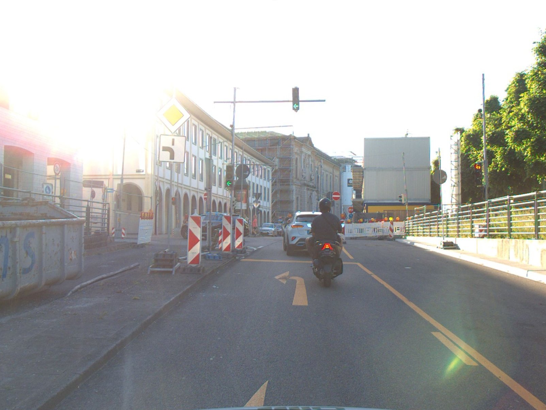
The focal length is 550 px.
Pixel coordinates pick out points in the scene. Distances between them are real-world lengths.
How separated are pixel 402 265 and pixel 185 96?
35525 mm

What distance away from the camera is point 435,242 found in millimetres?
26757

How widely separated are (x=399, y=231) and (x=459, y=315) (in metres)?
31.8

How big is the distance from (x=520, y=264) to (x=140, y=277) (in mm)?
10092

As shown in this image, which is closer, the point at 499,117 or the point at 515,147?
the point at 515,147

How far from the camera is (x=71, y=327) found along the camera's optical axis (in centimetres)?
639

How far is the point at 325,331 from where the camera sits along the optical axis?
6.92m

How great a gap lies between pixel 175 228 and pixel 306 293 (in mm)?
30721

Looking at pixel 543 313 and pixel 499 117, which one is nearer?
pixel 543 313

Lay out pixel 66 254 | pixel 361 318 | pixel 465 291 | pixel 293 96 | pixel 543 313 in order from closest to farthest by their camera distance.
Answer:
pixel 361 318 → pixel 543 313 → pixel 66 254 → pixel 465 291 → pixel 293 96

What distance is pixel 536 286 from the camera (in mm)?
11476

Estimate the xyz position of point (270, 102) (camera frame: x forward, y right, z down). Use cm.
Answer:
(2128, -9, -377)

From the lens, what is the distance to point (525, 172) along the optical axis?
3497 cm

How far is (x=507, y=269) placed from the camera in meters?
14.8

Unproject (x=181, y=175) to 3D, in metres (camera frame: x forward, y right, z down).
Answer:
(49.90, -8.26, -2.52)

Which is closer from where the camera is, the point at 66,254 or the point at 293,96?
the point at 66,254

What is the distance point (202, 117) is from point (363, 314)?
49026 millimetres

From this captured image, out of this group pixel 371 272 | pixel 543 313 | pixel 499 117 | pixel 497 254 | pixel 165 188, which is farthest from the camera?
pixel 165 188

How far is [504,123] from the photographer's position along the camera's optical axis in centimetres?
3566

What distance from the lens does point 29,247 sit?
8096 mm

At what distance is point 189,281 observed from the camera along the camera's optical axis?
34.4ft

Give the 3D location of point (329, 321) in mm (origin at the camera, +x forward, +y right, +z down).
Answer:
(7577, 774, 1519)

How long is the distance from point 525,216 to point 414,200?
109 ft
